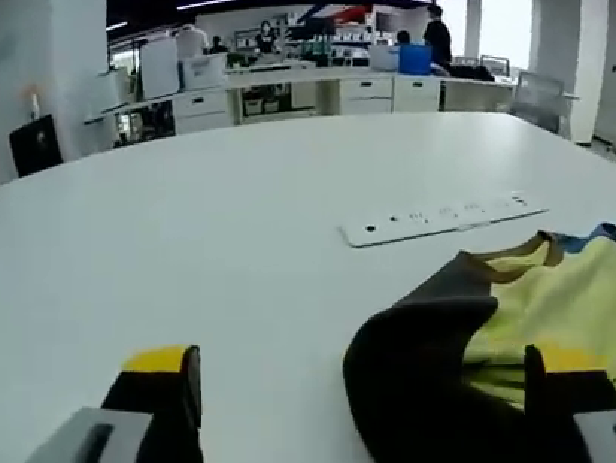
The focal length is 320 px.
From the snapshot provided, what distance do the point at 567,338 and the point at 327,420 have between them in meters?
0.185

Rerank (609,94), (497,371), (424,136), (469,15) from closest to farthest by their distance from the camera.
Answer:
(497,371), (424,136), (609,94), (469,15)

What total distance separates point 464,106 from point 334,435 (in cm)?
356.3

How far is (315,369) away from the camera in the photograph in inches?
8.49

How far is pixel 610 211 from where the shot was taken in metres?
0.331

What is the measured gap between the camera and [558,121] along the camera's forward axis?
1.829 m

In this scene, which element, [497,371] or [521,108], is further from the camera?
[521,108]

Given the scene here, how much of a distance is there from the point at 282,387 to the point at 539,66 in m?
4.872

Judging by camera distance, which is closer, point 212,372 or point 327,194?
point 212,372

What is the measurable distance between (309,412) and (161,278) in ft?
0.708

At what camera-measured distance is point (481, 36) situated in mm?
4629

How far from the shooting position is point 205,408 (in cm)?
19.2

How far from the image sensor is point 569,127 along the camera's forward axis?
2.586m

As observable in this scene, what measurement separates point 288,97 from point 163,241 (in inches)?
176.74

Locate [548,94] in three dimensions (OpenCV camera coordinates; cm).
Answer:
(199.4, -116.6, 190.3)

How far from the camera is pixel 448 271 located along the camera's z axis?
27.4 centimetres

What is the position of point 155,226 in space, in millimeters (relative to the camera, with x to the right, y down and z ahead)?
(-217, -5, 410)

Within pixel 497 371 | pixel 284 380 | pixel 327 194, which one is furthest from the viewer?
pixel 327 194

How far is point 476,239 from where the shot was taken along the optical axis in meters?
0.322

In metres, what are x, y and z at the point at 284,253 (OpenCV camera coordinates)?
(-0.026, 0.023, 0.337)

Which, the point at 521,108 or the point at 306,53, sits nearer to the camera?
the point at 521,108

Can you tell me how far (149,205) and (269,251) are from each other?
25.7 cm

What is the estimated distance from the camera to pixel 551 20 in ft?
8.249
